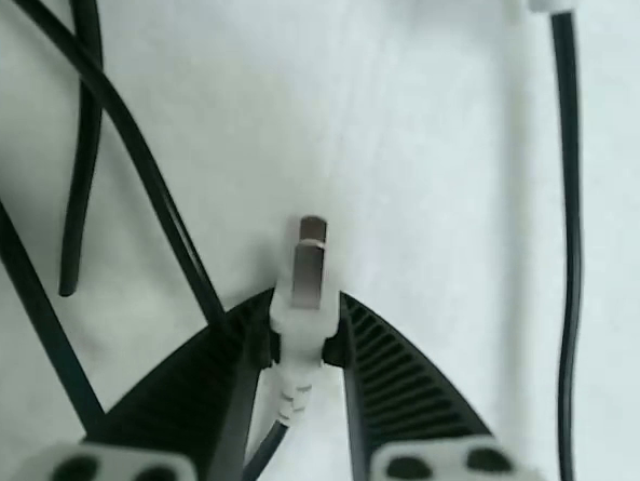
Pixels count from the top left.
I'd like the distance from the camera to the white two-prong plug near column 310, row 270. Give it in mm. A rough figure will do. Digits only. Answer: 113
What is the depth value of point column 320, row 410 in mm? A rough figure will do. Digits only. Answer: 143
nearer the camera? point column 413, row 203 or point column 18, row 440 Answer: point column 413, row 203
